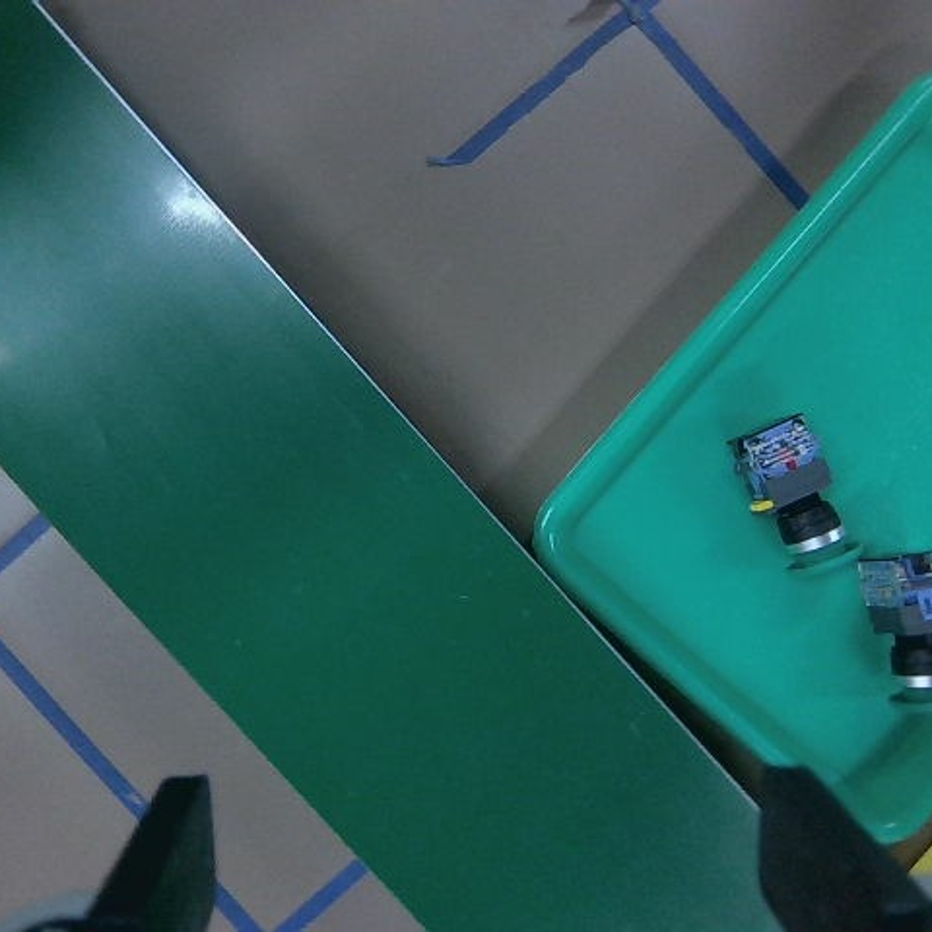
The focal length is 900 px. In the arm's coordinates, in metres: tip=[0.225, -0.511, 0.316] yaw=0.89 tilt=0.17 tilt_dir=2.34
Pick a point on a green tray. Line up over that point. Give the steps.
Green tray: pixel (882, 319)
Where the gripper would land: (433, 623)
Offset right in the image ≈ 0.242 m
Offset up in the image ≈ 0.146 m
Image right, in the arm's axes = (cos(yaw), sin(yaw)) = (cos(0.89), sin(0.89)) = (0.629, 0.777)
Image up, in the arm's axes = (-sin(yaw), cos(yaw)) = (-0.777, 0.629)
Move = offset right × image right + offset up × image up = 0.242 × (0.629, 0.777) + 0.146 × (-0.777, 0.629) = (0.039, 0.280) m
Goal = tip + move = (0.225, -0.511) + (0.039, 0.280) = (0.264, -0.231) m
Distance to move = √(0.039² + 0.280²) = 0.283 m
Lined up before the move (within 0.02 m)? 0.283 ≥ 0.02, so no
